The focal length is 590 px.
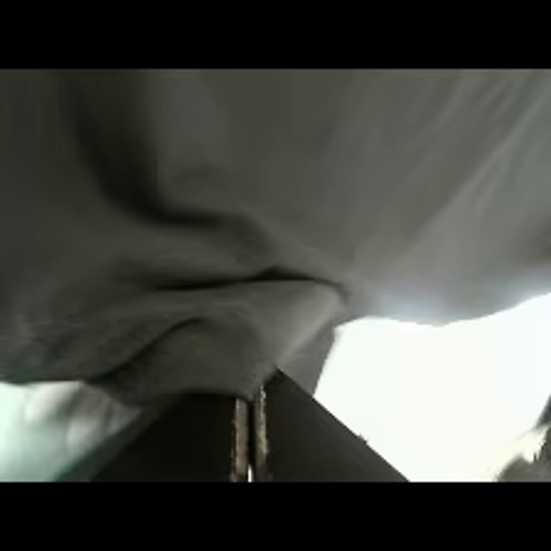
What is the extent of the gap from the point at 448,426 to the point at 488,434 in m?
0.108

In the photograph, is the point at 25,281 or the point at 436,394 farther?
the point at 436,394

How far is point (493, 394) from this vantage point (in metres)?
0.552

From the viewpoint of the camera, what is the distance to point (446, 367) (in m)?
0.453

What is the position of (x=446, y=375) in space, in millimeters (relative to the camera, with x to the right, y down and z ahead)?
(148, 70, 459)

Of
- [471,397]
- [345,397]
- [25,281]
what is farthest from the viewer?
[471,397]

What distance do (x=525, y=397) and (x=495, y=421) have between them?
0.065m

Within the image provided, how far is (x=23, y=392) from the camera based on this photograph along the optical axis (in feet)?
0.673

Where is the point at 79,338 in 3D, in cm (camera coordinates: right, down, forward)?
(-6.1, 1.8, 20.5)

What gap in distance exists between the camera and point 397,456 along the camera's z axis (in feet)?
1.472

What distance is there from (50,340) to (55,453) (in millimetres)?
50

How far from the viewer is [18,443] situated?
0.694 feet

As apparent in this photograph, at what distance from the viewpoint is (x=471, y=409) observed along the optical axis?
1.724ft

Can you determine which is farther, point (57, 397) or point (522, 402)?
point (522, 402)

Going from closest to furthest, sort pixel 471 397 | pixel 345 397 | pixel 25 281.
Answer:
pixel 25 281 → pixel 345 397 → pixel 471 397

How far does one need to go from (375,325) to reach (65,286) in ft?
0.678

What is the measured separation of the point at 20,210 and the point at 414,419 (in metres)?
0.347

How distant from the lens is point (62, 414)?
21.8cm

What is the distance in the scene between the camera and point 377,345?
1.199ft

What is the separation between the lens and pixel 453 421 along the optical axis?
1.656 feet

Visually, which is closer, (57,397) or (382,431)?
(57,397)

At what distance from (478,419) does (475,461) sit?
63 mm

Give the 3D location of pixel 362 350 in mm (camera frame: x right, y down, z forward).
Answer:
(64, 39, 355)
